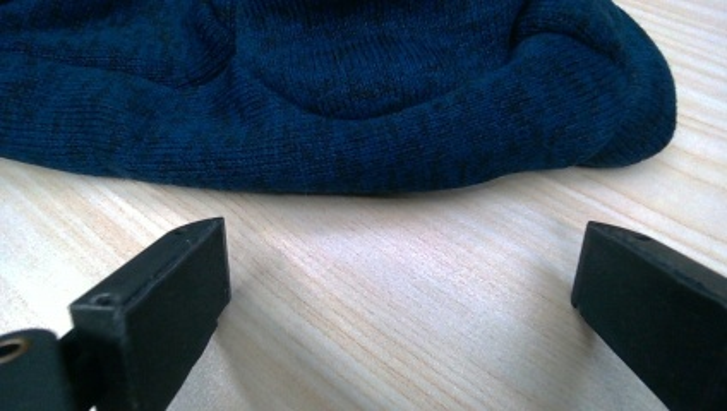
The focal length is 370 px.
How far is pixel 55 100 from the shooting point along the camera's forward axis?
0.390 ft

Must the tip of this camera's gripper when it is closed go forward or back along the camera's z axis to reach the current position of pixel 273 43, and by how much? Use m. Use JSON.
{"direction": "forward", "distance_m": 0.019}

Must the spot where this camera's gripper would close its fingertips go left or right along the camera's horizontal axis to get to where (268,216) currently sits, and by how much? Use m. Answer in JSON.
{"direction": "left", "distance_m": 0.037}

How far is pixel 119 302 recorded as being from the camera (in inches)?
1.88

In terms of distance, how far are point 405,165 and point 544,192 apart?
46 mm

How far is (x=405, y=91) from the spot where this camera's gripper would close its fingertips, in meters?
0.043

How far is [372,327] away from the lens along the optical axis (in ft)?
0.315

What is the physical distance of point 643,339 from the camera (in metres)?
0.068

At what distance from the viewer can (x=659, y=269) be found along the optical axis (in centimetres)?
6.4

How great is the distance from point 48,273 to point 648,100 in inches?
7.01

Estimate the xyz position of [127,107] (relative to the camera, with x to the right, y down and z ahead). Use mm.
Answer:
(-75, -31, 118)

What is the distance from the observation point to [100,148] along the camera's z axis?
113 mm

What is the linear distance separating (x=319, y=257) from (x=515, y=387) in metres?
0.059

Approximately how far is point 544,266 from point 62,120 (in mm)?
151

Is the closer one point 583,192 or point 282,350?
point 282,350

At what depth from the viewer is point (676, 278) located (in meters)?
0.061

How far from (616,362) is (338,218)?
81 mm

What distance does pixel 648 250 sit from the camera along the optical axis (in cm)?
6.8

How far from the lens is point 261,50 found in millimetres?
129

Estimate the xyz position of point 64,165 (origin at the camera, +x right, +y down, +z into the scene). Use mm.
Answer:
(-94, -13, 116)

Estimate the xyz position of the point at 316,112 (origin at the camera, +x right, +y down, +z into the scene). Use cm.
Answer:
(-1.5, -2.9, 11.7)

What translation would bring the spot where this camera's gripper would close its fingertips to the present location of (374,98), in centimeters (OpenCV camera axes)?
(-0.5, -4.0, 0.5)

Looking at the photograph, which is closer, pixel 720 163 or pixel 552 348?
pixel 552 348

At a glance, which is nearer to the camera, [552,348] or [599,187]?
[552,348]
